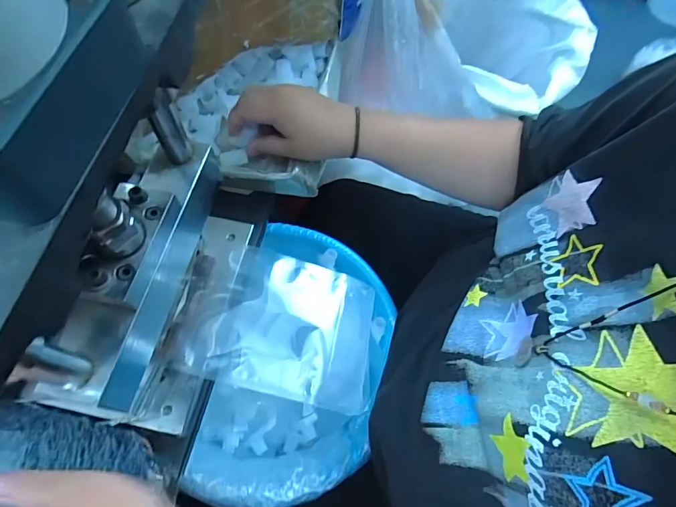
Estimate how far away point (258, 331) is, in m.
0.37
